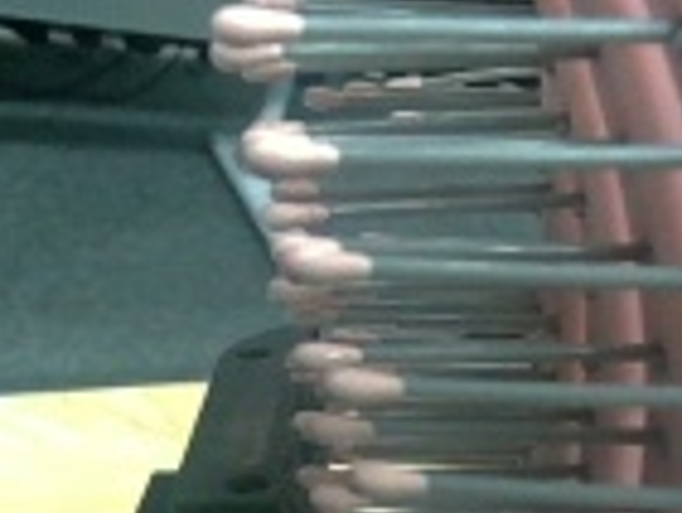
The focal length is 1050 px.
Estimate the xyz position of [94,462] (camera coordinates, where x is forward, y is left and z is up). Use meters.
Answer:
(0.342, 0.081, -0.068)

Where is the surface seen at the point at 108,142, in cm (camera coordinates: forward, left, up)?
(182.3, 39.1, 18.8)

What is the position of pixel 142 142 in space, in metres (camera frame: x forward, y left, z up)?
(1.859, 0.341, 0.192)

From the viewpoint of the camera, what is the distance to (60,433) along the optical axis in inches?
13.91

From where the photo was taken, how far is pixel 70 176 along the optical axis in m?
1.701

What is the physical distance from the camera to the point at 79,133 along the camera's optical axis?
6.004 ft

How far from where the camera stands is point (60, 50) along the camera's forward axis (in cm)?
206.3

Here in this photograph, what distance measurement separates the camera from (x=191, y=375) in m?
1.370

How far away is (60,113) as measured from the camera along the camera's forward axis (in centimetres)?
186.2

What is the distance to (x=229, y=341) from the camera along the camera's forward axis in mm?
1451

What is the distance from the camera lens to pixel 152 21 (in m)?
1.667

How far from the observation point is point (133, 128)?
1.893 m
